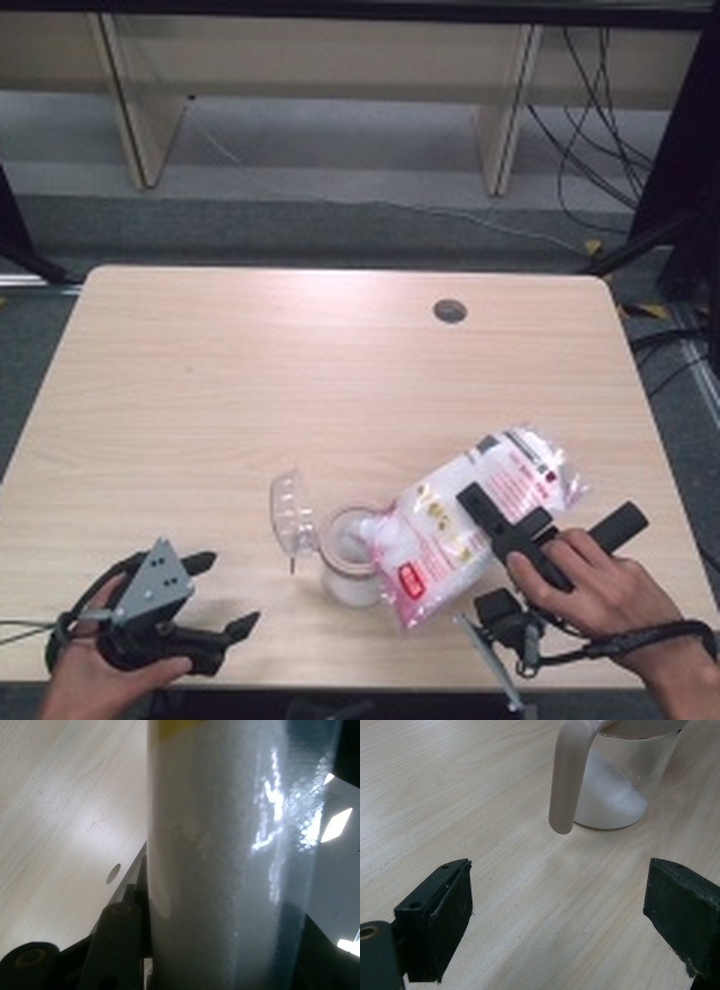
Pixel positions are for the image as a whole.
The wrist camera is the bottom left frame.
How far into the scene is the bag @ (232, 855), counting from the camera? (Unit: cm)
About 5.7 cm.
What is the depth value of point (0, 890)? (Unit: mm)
Roughly 186 mm from the viewpoint.
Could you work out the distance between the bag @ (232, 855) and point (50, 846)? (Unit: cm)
It's about 20.5 cm.
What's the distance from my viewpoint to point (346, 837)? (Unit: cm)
The depth is 108.0 cm.
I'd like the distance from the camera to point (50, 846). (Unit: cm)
21.5 cm from the camera.
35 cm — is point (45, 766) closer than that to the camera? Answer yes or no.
yes
